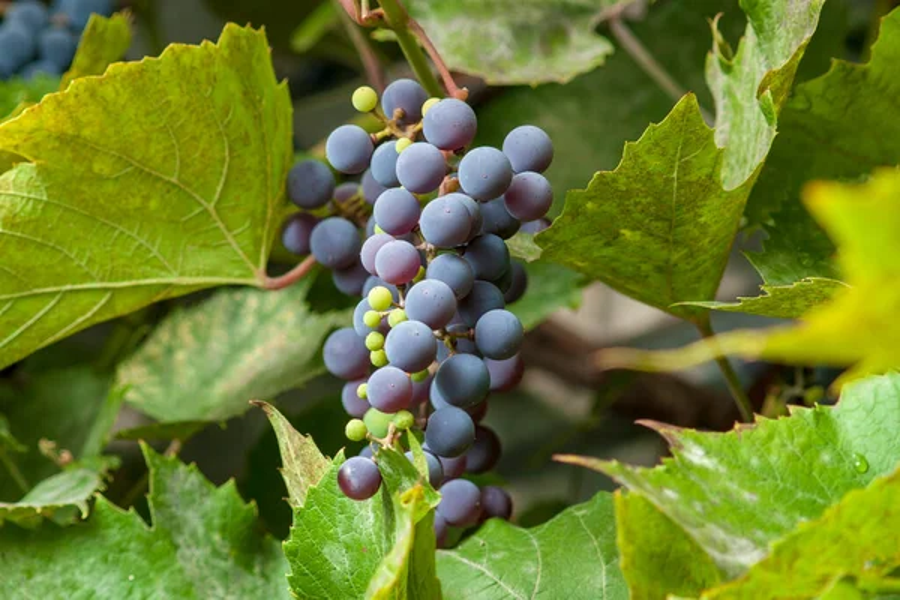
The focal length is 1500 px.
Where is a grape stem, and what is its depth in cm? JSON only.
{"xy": [729, 375], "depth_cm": 43.1}
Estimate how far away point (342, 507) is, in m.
0.37
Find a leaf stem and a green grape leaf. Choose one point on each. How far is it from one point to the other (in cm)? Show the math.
Leaf stem: at (650, 63), depth: about 58.4 cm
Green grape leaf: at (228, 354), depth: about 56.5 cm
Gap across the image: about 19.6 cm
Depth gap = 58.4 - 56.5 = 1.9 cm
Distance = sqrt(gap across the image^2 + depth gap^2) = sqrt(19.6^2 + 1.9^2) = 19.7 cm
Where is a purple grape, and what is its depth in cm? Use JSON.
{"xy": [485, 173], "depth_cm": 36.9}
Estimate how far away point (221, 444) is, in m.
0.66
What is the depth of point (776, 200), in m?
0.43
